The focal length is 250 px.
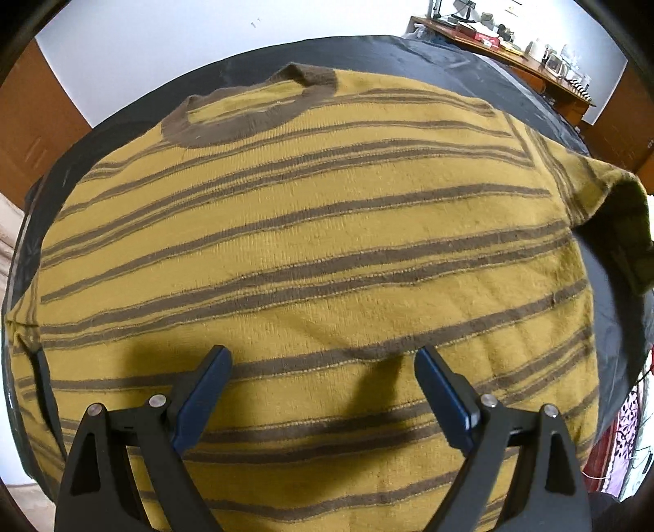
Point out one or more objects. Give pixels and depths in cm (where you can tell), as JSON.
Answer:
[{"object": "mustard sweater", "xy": [307, 229], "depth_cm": 16.5}, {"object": "black sheet", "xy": [449, 61]}]

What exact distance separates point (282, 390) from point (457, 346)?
10.8cm

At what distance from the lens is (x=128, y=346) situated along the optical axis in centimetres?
14.3

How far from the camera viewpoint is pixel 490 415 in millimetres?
61

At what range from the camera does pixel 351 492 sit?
0.356 ft

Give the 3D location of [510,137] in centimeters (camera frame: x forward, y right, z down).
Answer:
(18.8, 20.9, -15.9)

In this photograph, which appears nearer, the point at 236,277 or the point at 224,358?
the point at 224,358

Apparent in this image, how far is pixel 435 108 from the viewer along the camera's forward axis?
7.99 inches

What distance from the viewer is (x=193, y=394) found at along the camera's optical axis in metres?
0.078

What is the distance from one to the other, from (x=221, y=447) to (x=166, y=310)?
100 mm

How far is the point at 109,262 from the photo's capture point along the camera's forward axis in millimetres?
165

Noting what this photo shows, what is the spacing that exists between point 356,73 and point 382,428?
1.136 ft

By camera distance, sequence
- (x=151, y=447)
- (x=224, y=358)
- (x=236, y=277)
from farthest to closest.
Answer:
(x=236, y=277), (x=224, y=358), (x=151, y=447)

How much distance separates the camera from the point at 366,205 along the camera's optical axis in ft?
0.552

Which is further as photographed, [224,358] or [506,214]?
[506,214]

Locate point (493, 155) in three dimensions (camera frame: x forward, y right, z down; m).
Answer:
(0.179, 0.163, -0.120)

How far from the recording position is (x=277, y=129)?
0.201m

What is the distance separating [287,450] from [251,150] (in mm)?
229
